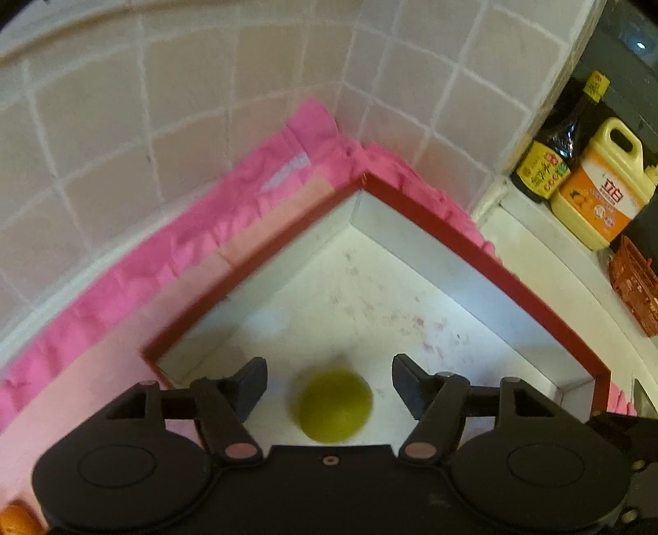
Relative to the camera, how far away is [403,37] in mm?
209

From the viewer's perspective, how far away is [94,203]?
0.17 metres

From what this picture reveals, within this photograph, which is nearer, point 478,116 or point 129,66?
point 129,66

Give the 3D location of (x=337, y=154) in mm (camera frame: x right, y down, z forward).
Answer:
(10, -139, 298)

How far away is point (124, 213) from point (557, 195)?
0.60 metres

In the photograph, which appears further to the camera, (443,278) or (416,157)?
(416,157)

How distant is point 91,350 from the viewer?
0.18 m

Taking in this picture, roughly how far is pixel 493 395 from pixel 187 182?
265 millimetres

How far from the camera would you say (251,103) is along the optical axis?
225 mm

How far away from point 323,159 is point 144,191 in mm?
181

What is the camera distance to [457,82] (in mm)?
210

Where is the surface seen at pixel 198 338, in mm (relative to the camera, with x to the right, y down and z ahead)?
(-82, 32, 179)

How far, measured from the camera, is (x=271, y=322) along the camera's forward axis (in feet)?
0.75

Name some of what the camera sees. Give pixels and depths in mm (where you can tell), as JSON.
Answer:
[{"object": "yellow jug", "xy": [601, 185]}, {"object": "blurred green fruit", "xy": [334, 405]}, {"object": "dark sauce bottle", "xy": [555, 152], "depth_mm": 343}, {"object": "orange basket", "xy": [635, 288]}, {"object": "red-rimmed box", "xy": [465, 247], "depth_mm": 228}, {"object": "pink cloth", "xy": [173, 255], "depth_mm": 228}]

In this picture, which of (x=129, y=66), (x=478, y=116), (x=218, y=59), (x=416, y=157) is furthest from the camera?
(x=416, y=157)

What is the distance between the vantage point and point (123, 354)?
0.18 meters

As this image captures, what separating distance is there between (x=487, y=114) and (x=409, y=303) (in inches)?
7.39

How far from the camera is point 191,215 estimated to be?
0.24m
